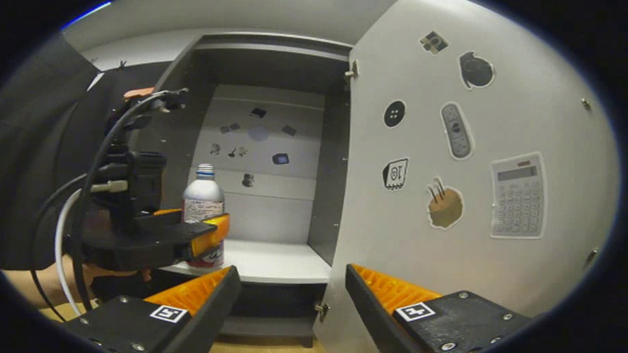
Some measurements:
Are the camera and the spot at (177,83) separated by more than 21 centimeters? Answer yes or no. Yes
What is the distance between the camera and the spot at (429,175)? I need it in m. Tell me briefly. The spot at (429,175) sits 0.185 meters from the camera.
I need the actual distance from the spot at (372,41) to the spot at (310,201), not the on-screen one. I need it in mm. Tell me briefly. The estimated distance from the spot at (310,201) to the spot at (372,41) is 535 millimeters.
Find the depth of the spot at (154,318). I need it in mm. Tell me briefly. The spot at (154,318) sits 52 millimeters from the camera.
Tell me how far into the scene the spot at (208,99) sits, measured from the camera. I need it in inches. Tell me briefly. In camera coordinates, the spot at (208,99) has a depth of 24.6 inches.
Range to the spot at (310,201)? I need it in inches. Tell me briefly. The camera is separated from the spot at (310,201) by 27.0 inches.
